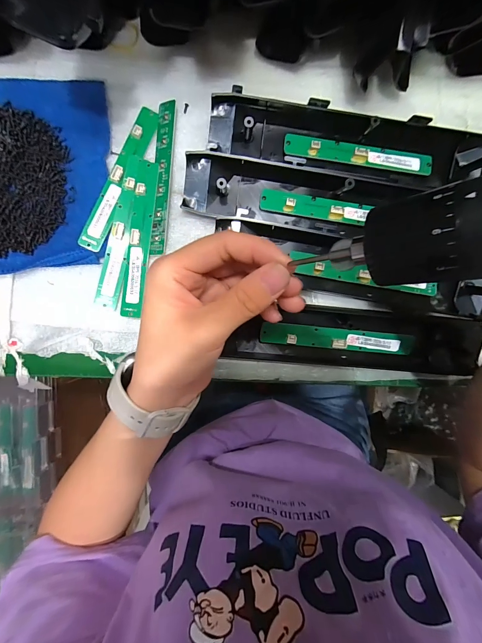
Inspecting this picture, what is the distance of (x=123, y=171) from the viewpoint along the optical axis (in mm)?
261

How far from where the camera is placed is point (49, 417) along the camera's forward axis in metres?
0.481

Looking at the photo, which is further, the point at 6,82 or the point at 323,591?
the point at 6,82

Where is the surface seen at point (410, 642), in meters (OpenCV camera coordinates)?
(0.086, 0.162, 0.149)

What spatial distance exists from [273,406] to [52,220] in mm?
339

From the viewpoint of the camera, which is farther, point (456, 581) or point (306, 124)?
point (306, 124)

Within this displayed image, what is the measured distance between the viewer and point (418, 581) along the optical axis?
6.91 inches

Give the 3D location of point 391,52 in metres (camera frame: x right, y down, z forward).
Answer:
(0.114, -0.205, 0.225)

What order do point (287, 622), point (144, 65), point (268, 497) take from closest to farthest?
point (287, 622)
point (268, 497)
point (144, 65)

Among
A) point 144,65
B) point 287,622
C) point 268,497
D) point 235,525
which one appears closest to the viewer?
point 287,622

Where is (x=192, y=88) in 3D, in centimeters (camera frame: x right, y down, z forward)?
(-4.5, -21.6, 27.4)

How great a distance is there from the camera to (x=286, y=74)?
0.916 ft

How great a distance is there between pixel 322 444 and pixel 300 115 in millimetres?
370

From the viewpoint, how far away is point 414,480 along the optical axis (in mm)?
841

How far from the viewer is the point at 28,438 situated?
0.468 m

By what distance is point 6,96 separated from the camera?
256 millimetres

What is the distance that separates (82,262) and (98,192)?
0.063m

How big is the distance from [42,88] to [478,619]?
19.10 inches

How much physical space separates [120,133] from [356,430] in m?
0.508

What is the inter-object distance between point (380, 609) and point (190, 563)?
0.377 ft

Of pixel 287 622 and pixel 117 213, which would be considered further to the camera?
pixel 117 213

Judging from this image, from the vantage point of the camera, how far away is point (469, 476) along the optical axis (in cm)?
26.2

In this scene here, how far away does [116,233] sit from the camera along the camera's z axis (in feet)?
0.859
